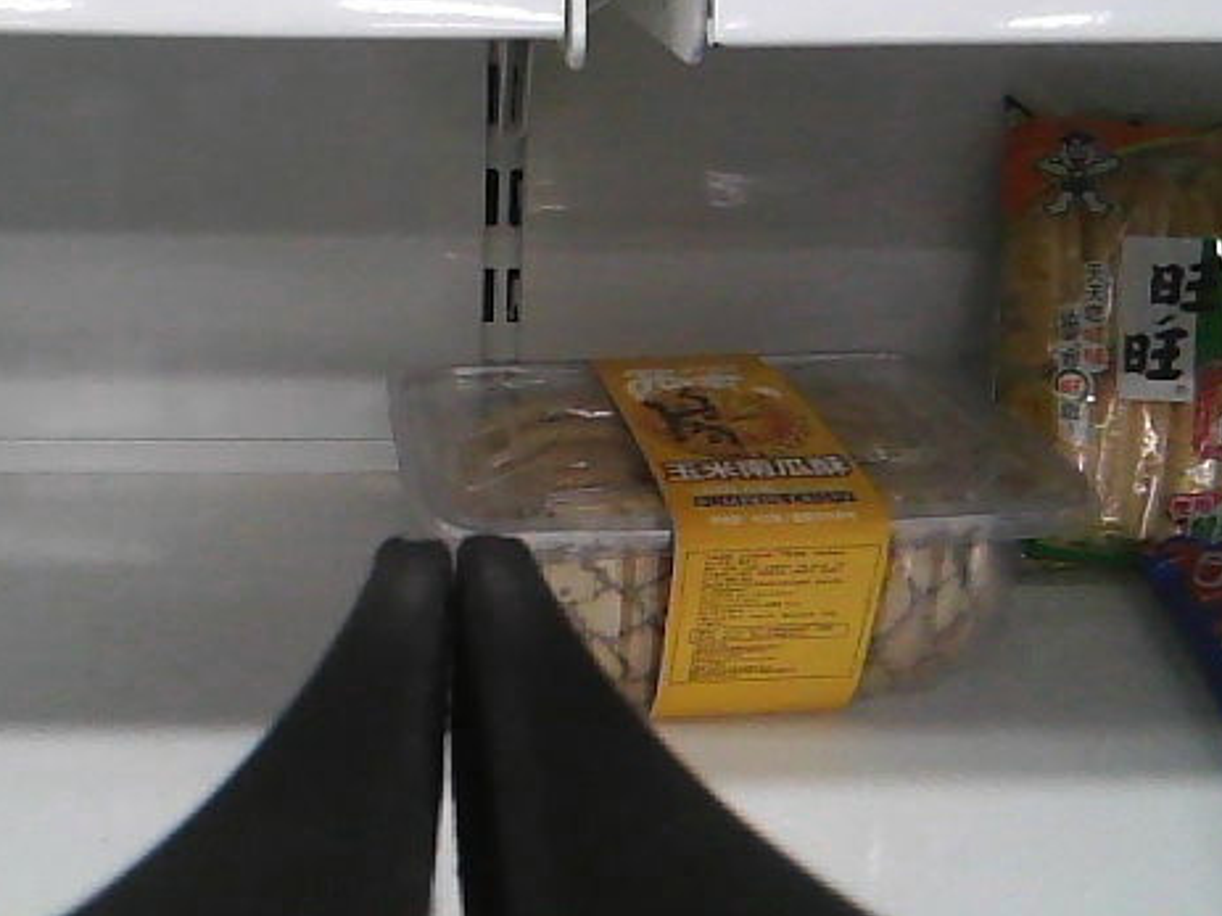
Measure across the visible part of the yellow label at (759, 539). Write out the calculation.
True span ≈ 14.5 cm
Edge pixels: (729, 357), (787, 708)
Span in the image = √((787 − 729)² + (708 − 357)²) = 356 px
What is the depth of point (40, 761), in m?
0.45
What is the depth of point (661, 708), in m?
0.46
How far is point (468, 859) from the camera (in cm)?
9.7
